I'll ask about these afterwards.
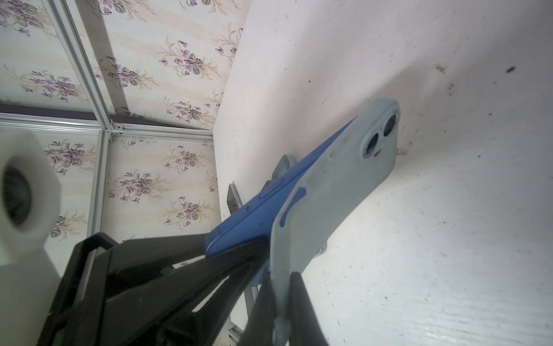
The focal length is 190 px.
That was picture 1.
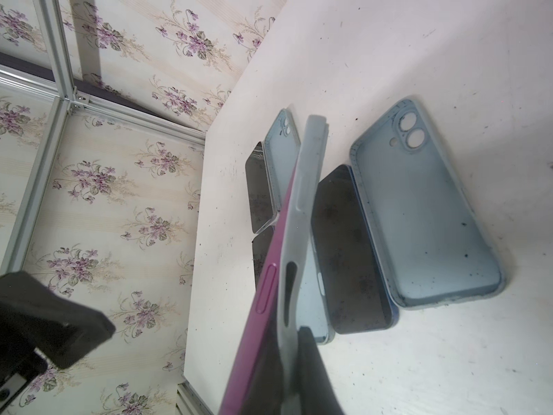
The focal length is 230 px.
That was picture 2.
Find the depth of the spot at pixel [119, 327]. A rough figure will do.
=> ~0.65 metres
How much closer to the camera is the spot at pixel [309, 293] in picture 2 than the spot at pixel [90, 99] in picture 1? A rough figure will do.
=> 0.33 metres
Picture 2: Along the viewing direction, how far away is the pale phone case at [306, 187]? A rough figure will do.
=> ~0.11 metres
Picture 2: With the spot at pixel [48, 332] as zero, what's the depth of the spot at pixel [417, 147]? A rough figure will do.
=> ~0.03 metres
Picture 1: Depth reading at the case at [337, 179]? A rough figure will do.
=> ~0.11 metres
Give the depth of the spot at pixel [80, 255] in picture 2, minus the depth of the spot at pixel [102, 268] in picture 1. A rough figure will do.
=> 0.54 metres
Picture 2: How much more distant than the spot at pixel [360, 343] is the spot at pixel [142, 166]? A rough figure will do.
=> ~0.57 metres
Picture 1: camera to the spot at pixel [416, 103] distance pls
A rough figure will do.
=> ~0.16 metres
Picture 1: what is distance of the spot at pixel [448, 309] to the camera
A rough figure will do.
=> ~0.14 metres
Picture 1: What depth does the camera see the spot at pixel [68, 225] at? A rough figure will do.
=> ~0.61 metres
